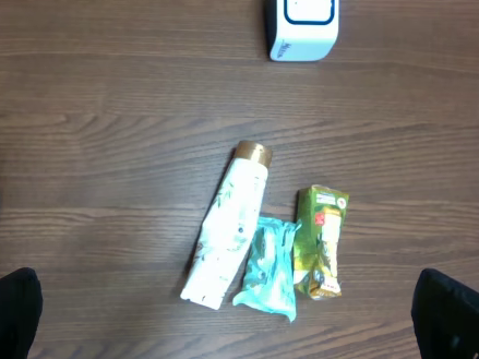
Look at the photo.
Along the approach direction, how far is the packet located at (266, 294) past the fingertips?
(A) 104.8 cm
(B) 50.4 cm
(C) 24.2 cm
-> (C)
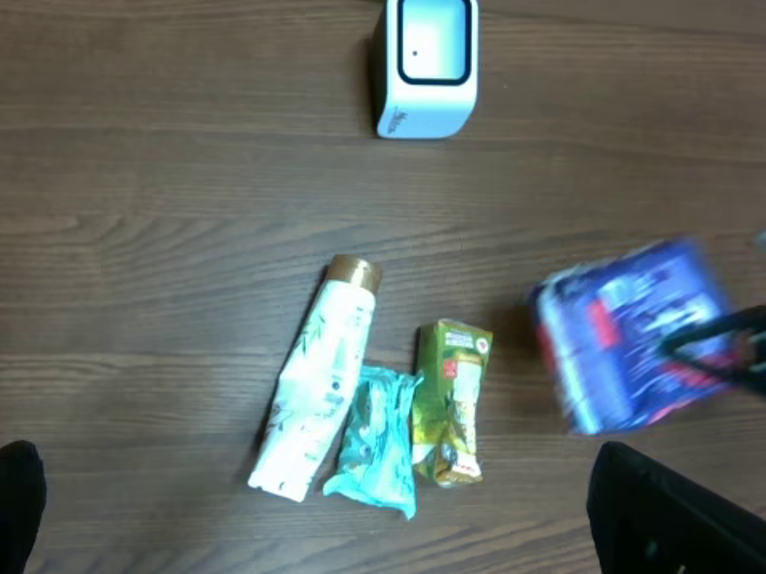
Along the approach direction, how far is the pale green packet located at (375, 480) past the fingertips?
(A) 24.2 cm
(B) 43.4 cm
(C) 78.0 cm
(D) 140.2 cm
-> (A)
